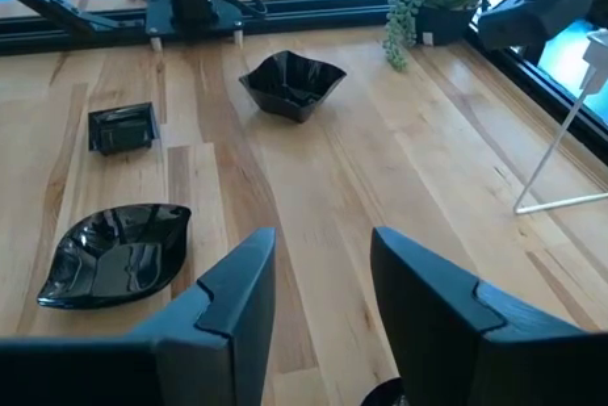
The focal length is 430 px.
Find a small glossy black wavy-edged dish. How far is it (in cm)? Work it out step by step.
Pixel: (118, 259)
Edge pixels: (51, 264), (185, 247)
Apparent span = sqrt((185 - 51)^2 + (264 - 247)^2) = 135 px
Actual span ≈ 9.5 cm
Depth = focal length * actual span / apparent span = 430 * 9.5 / 135 = 30.3 cm
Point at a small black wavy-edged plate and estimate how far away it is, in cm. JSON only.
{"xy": [290, 83], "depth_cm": 47.9}
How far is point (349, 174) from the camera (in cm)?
39.4
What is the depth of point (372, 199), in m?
0.371
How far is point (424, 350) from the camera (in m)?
0.073
